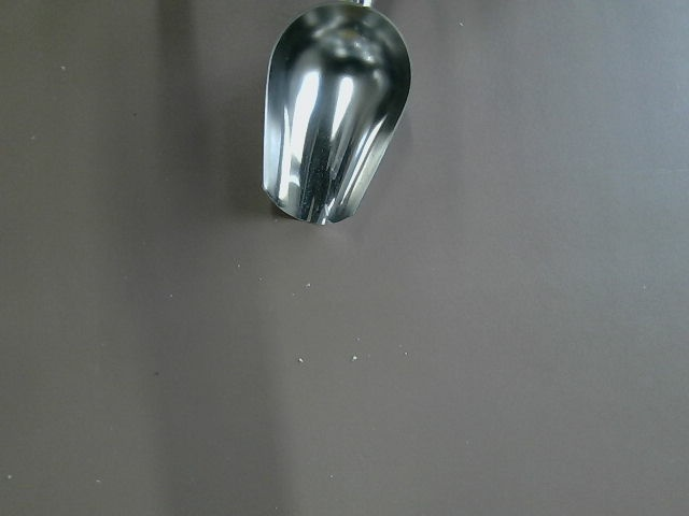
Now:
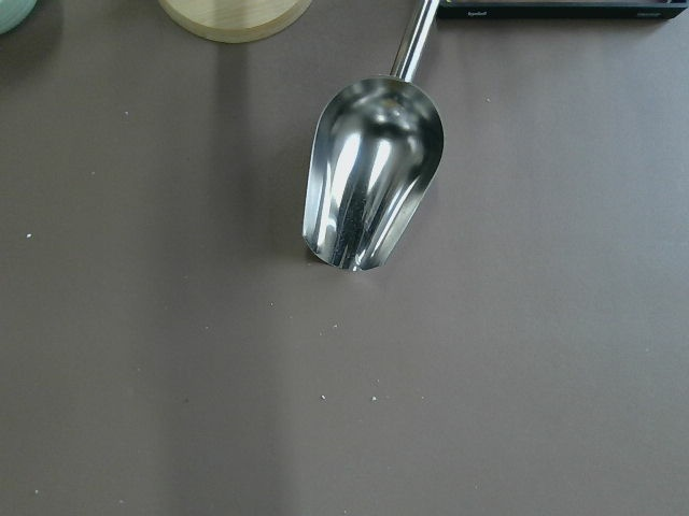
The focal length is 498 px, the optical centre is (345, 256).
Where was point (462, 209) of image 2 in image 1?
[438, 149]
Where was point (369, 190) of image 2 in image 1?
[334, 134]
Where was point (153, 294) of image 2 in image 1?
[110, 263]
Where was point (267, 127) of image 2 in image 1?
[219, 72]
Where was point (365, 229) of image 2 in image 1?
[332, 178]
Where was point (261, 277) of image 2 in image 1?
[224, 238]
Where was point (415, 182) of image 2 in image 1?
[382, 121]
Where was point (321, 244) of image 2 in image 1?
[284, 198]
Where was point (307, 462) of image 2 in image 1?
[288, 429]
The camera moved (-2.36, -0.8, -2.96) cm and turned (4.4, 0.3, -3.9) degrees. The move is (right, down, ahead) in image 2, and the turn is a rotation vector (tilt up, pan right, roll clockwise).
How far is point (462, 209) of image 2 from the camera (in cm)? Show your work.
Match in image 1: (438, 149)
Lens distortion: small
Without the rotation = (438, 149) rotated by (-4.4, -0.3, 3.9) degrees = (440, 195)
Disparity in x = 440 - 462 = -22 px
Pixels from centre = 440 - 345 = 95 px
Depth = (focal length × move right - pixels from centre × move ahead) / disparity = (498 × (-2.36) - 95 × (-2.96)) / (-22) = (-1175.28 - (-281.2)) / (-22) = -894.08 / (-22) = 40.6 cm
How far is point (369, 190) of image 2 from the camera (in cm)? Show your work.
Match in image 1: (334, 134)
Lens distortion: small
Without the rotation = (334, 134) rotated by (-4.4, -0.3, 3.9) degrees = (338, 173)
Disparity in x = 338 - 369 = -31 px
Pixels from centre = 338 - 345 = -7 px
Depth = (focal length × move right - pixels from centre × move ahead) / disparity = (498 × (-2.36) - (-7) × (-2.96)) / (-31) = (-1175.28 - 20.72) / (-31) = -1196 / (-31) = 38.6 cm
